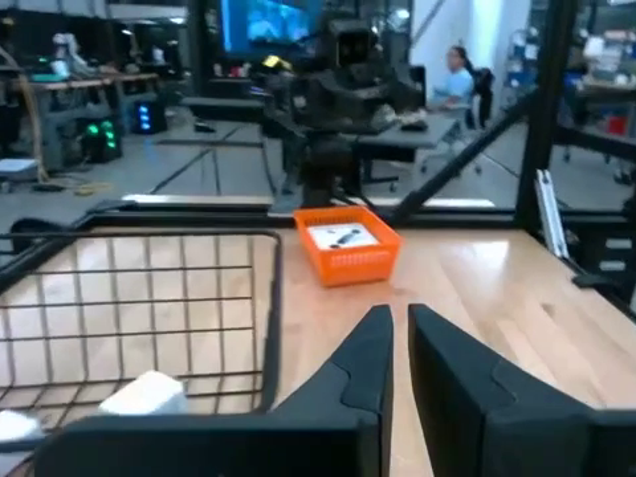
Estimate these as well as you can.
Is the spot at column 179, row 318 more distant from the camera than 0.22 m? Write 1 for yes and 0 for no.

1

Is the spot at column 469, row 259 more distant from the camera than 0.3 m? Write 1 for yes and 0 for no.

1

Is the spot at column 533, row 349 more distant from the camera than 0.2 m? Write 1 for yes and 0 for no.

1

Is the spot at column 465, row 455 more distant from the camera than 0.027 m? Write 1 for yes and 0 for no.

1

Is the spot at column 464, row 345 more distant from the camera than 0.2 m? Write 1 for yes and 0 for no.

0

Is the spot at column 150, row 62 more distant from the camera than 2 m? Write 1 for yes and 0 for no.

1

